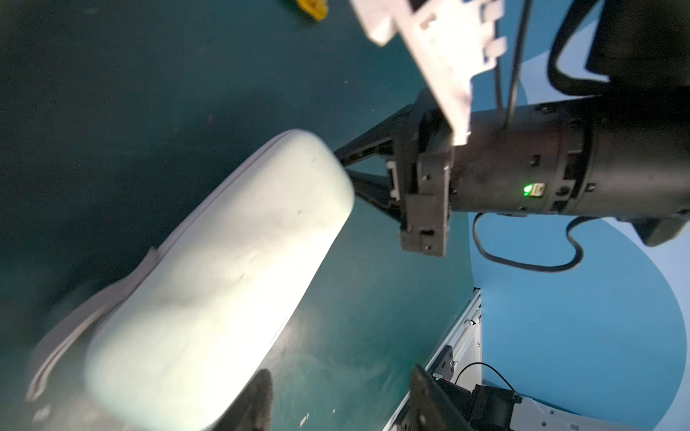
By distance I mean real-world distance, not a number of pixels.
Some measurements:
Query: Compute the norm of the vector from the spot at <175, 303> to the spot at <169, 341>.
Result: roughly 16 millimeters
Query: Need the farther of the spot at <294, 262> and the spot at <348, 80> from the camera.
Result: the spot at <348, 80>
Query: Next, the distance between the spot at <348, 80> and the spot at <234, 353>.
Result: roughly 250 millimeters
Query: If I drew a straight line from the spot at <179, 197> to the spot at <153, 14>, how long would it be?
Result: roughly 99 millimeters
Query: Along the viewing direction, how far away is the spot at <234, 353>?
Result: roughly 123 millimeters
Query: Looking at this photo, is the spot at <169, 341> or the spot at <153, 14> farther from where the picture was taken?
Result: the spot at <153, 14>
